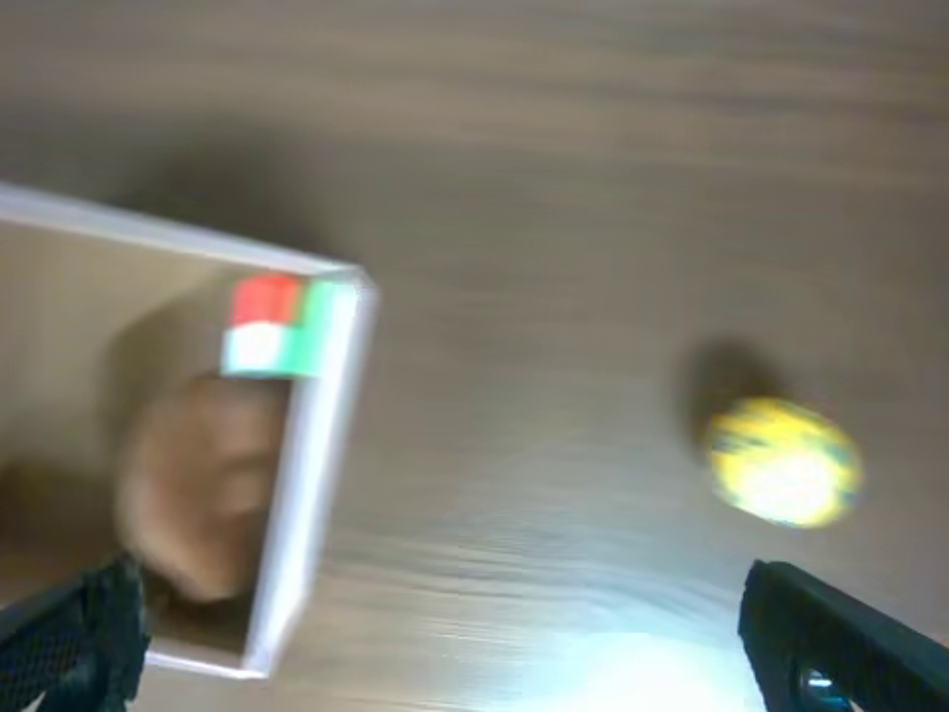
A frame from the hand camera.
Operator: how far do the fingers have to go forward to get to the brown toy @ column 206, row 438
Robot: 20.0 cm.
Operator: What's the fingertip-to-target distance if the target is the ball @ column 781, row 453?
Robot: 29.6 cm.
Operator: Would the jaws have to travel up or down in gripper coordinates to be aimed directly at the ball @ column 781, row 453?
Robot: Down.
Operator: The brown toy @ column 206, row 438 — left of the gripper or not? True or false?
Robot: True.
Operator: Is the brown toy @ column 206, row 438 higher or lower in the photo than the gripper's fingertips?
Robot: Higher.
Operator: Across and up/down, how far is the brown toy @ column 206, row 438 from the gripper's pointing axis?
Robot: Left 12.4 cm; down 10.0 cm.
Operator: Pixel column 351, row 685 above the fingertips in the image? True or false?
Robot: False.
